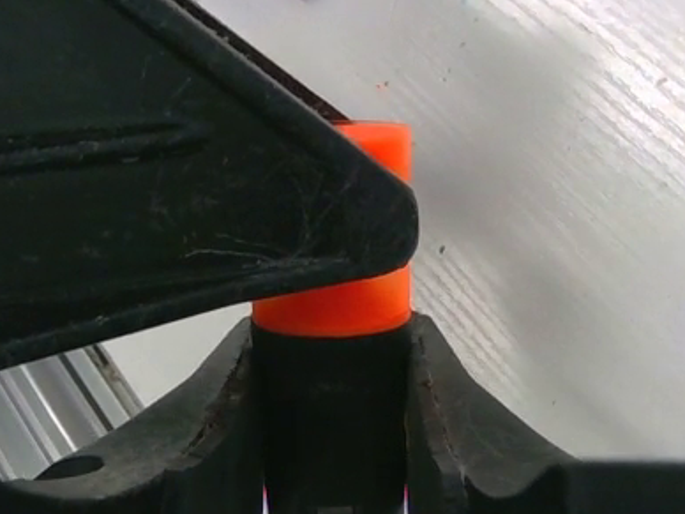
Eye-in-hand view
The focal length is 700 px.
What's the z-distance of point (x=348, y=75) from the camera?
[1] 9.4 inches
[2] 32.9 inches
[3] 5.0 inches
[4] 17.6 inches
1
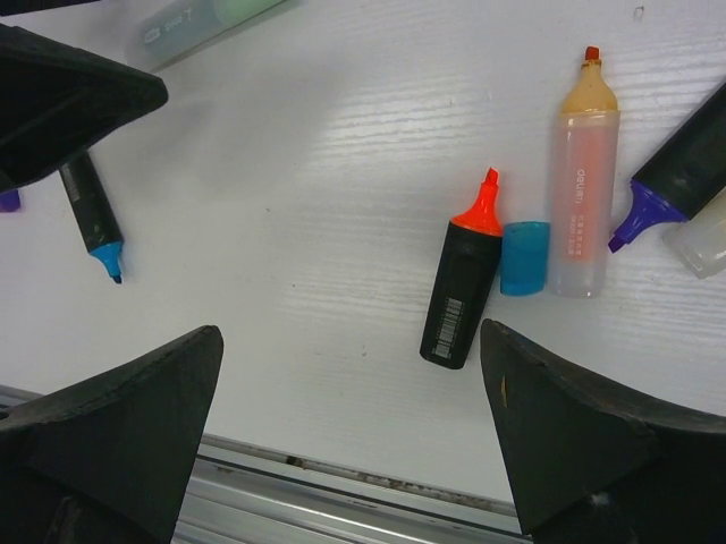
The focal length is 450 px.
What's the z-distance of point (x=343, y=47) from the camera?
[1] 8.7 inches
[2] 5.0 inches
1
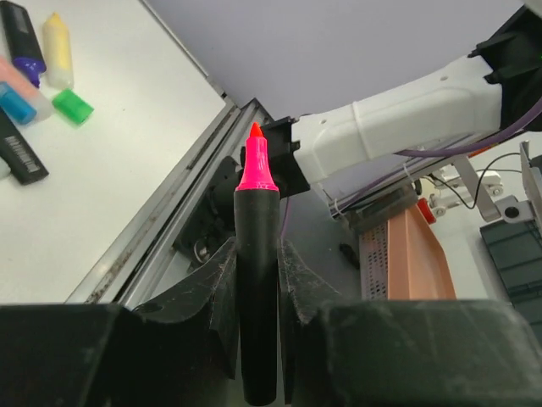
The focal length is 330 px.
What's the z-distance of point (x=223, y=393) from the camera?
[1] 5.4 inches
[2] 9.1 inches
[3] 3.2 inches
3
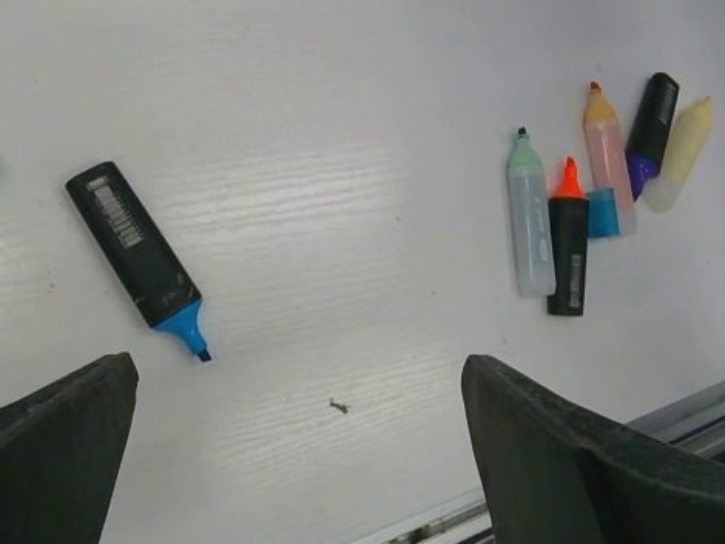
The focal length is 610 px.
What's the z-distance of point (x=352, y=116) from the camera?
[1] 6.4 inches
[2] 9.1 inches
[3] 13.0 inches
3
